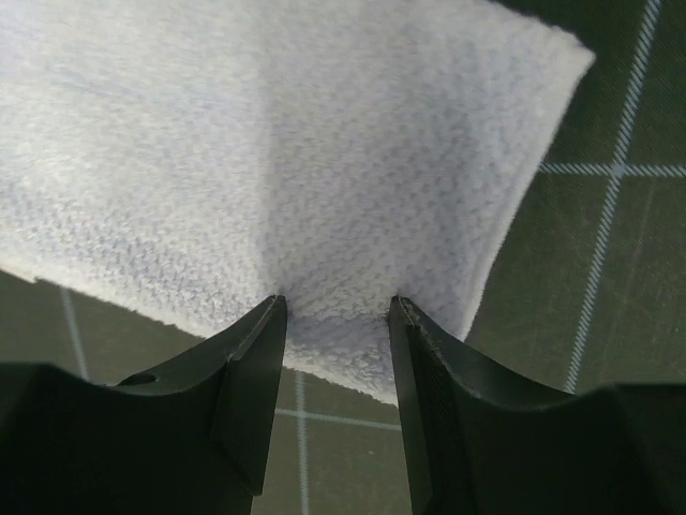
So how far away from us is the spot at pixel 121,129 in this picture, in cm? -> 14 cm
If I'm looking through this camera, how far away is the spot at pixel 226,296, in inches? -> 6 in
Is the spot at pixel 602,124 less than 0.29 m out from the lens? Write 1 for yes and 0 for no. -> 1
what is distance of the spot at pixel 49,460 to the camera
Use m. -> 0.04 m
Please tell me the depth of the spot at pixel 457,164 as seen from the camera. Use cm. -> 13 cm
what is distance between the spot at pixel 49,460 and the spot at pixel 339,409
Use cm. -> 15 cm
